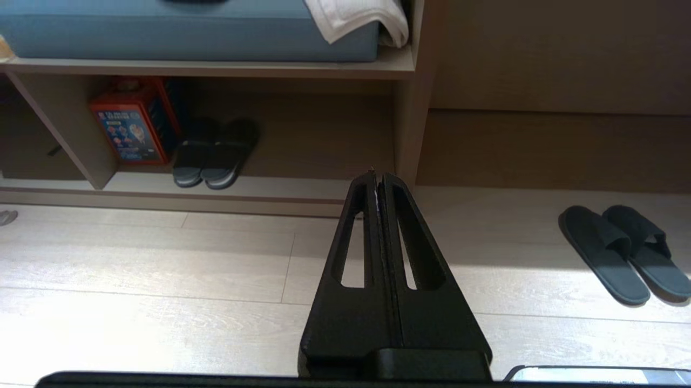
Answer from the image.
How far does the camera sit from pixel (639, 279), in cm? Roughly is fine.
80 cm
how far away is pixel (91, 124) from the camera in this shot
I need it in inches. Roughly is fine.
35 in
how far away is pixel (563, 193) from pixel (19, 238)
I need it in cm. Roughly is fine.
148 cm
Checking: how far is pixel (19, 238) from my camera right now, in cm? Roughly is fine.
91 cm
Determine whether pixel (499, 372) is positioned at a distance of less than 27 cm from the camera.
No
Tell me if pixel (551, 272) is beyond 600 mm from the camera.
Yes
